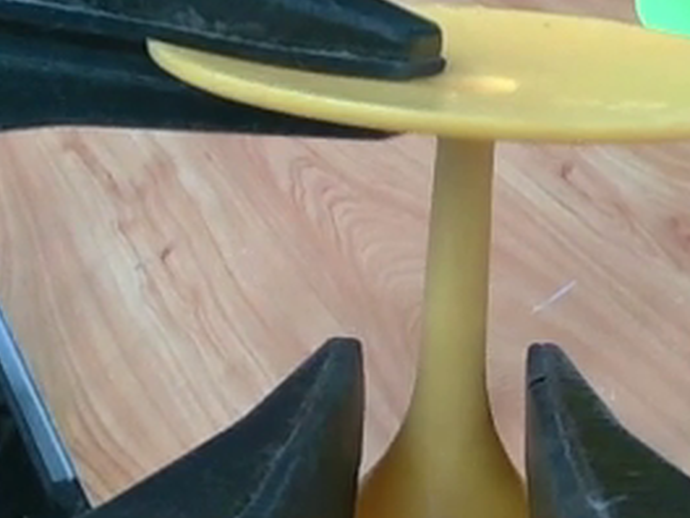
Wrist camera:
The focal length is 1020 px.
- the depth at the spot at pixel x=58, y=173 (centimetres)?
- around 60.5 cm
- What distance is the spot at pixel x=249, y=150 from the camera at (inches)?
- around 21.7 in
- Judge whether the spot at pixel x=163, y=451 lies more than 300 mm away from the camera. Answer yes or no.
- yes
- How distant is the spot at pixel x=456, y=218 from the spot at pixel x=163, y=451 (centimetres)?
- around 36.5 cm
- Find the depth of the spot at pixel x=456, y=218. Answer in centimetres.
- around 12.4 cm
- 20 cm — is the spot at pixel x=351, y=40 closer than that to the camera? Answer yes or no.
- yes
